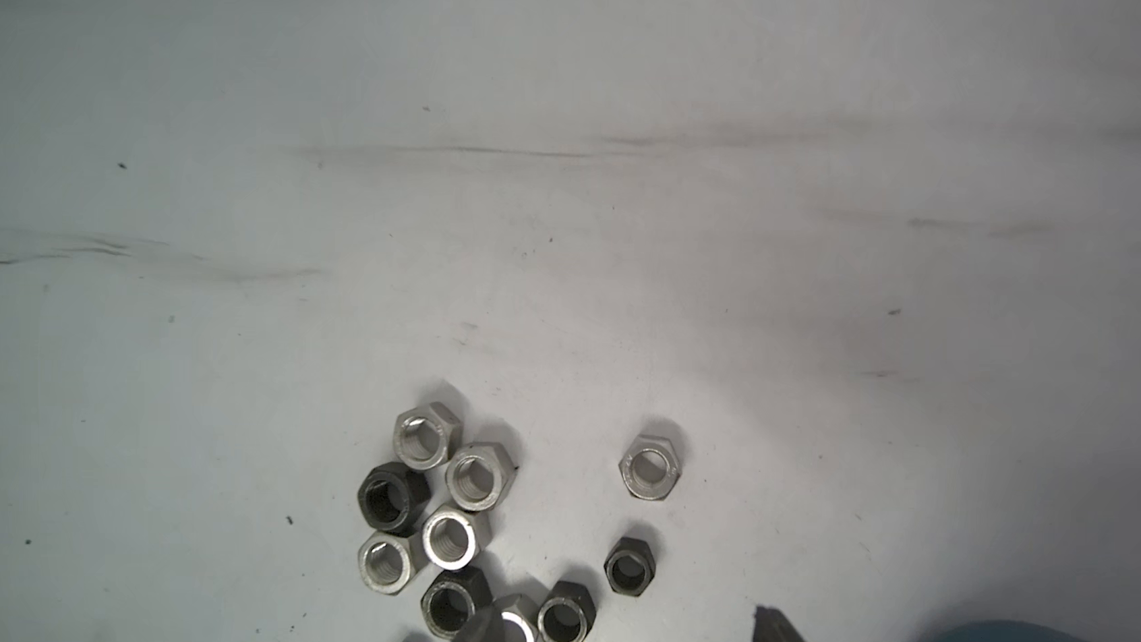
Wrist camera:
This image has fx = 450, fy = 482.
To grasp the black nut at x=395, y=487, the gripper must open about 25 millimetres.
